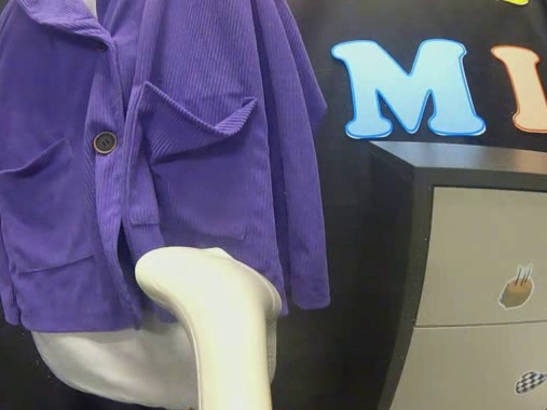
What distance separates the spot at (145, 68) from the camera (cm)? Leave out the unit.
26.7

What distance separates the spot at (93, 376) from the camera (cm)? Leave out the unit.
30.1

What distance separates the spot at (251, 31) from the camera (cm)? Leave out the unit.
28.7

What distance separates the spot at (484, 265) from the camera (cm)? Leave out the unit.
26.8

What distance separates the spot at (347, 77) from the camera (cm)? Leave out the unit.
80.9

